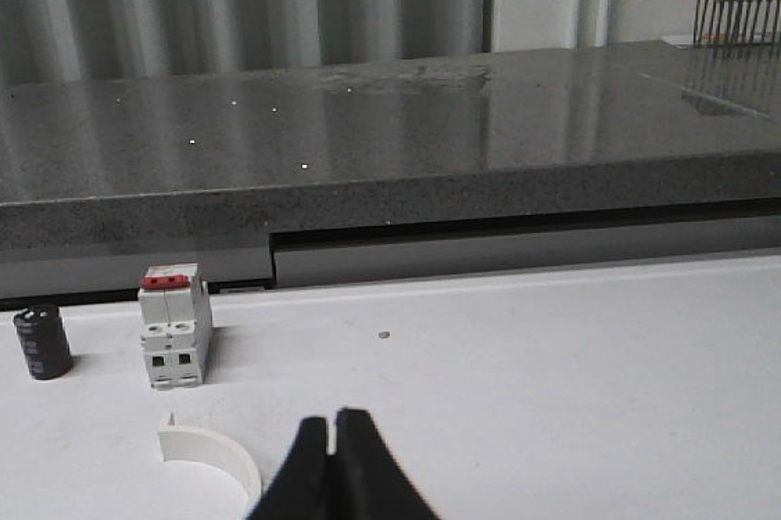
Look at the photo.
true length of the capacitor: 5.3 centimetres
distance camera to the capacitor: 48.0 centimetres
